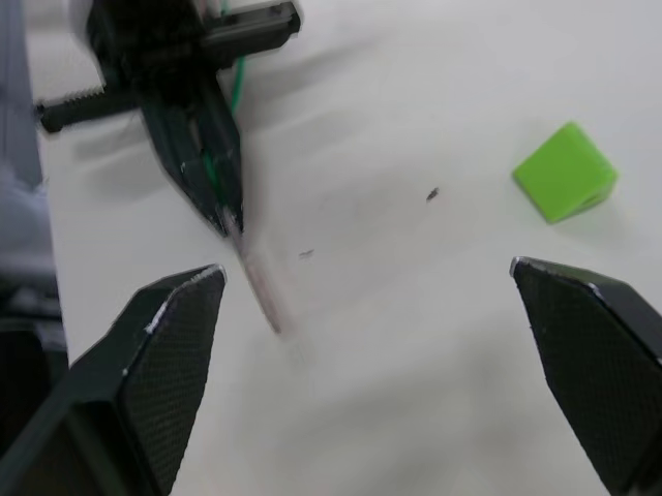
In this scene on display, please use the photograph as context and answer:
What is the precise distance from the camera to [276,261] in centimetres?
16.9

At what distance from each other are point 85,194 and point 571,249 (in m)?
0.218

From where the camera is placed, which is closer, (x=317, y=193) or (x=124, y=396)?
(x=124, y=396)

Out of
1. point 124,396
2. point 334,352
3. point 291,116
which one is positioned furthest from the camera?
point 291,116

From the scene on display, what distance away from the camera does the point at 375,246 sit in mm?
168

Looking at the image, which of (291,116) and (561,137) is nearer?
(561,137)

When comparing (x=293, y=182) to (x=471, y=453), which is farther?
(x=293, y=182)

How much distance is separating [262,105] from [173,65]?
0.170 ft

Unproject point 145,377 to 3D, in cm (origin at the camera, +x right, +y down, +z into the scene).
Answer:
(-2.8, 2.0, 6.0)

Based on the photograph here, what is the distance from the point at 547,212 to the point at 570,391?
10.9cm

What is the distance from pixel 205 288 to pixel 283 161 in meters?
0.114

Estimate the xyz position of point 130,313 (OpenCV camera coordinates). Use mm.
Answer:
(-34, 12, 68)

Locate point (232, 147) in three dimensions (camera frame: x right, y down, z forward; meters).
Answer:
(-0.039, -0.039, 0.162)

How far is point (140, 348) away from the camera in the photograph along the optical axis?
2.38 inches

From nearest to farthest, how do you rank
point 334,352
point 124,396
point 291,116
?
point 124,396 < point 334,352 < point 291,116

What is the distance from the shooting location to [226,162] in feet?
0.522

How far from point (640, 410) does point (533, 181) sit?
12.9cm

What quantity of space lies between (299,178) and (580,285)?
0.132m

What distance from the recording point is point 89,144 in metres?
0.202

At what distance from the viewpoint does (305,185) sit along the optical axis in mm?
184

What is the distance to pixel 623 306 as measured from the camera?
0.067 meters

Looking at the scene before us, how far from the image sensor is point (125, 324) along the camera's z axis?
66mm

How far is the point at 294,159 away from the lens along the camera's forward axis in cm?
19.0
